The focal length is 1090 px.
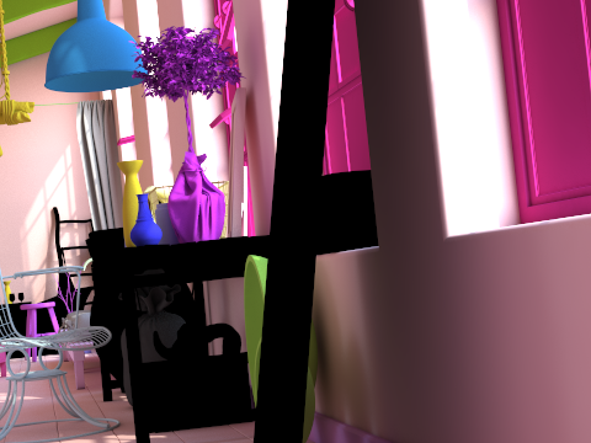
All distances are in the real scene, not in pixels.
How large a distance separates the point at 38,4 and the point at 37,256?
3.39 metres

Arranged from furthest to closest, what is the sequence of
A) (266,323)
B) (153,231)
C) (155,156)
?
(155,156)
(153,231)
(266,323)

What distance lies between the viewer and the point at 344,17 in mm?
4180

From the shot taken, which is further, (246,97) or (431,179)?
(246,97)

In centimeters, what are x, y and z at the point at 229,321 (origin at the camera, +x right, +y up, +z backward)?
(-36, -54, -590)

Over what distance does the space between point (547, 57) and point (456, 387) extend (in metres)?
0.84

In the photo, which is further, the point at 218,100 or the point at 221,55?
the point at 218,100

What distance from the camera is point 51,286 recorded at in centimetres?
1326

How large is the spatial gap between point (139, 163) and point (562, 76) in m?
2.42

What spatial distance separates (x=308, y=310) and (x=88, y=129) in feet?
31.2

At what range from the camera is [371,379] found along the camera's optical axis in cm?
350

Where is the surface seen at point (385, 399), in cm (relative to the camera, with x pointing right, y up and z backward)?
(27, -54, -337)

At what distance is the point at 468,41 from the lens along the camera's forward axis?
112 inches

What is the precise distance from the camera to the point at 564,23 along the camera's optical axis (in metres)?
2.58

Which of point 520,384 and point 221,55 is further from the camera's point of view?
point 221,55

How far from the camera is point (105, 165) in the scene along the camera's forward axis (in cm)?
1160

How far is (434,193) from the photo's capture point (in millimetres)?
2847

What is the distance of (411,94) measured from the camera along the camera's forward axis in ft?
9.65

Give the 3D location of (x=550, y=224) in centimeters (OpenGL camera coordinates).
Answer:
(51, -1, -226)

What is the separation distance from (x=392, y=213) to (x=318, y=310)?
0.98 metres

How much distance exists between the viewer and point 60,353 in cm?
527

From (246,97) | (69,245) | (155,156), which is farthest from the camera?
(69,245)

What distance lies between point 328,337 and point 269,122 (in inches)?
41.9
